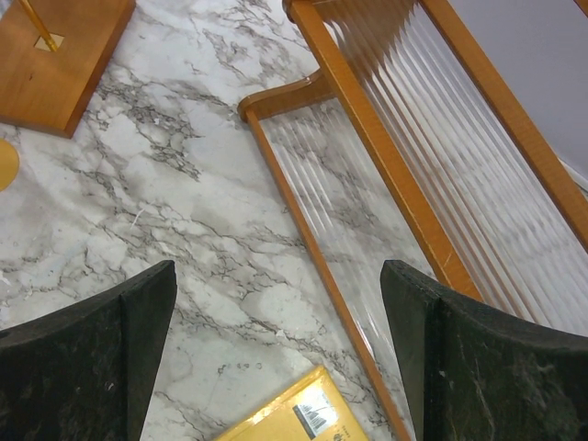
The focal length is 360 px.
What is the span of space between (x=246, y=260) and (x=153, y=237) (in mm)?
100

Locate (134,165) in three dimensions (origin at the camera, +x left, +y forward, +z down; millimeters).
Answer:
(179, 401, -63)

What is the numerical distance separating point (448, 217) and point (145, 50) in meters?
0.430

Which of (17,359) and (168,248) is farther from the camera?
(168,248)

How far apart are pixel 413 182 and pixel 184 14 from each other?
16.02 inches

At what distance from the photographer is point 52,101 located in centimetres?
38.9

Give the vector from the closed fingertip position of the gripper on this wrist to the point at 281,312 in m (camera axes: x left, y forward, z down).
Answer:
(0.008, 0.224, 0.075)

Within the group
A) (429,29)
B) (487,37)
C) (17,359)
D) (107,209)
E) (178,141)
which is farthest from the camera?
(487,37)

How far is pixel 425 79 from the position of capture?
0.496m

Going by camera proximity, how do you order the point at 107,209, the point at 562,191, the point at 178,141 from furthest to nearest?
1. the point at 178,141
2. the point at 107,209
3. the point at 562,191

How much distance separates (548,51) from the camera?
1.432 ft

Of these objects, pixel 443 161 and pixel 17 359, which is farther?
pixel 443 161

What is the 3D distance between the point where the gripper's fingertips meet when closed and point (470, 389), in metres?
0.086

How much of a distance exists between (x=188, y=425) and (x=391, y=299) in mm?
283

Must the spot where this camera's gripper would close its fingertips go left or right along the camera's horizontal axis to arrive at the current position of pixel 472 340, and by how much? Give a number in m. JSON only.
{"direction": "right", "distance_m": 0.045}

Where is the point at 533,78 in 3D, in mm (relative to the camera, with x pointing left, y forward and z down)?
(-302, 454, -182)

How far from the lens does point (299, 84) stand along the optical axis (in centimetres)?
41.8

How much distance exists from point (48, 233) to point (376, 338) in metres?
0.353

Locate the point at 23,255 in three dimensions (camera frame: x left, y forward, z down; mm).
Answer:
(269, 353, 33)

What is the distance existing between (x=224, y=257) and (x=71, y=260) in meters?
0.151

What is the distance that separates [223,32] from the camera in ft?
1.575

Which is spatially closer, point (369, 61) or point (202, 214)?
point (202, 214)

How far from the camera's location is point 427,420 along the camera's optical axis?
102 millimetres

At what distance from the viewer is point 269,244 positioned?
0.394m

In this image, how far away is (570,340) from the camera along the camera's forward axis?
66 mm

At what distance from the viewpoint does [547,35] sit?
0.429 m

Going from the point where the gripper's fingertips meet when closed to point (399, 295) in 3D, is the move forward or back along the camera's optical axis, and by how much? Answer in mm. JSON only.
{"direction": "back", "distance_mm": 23}
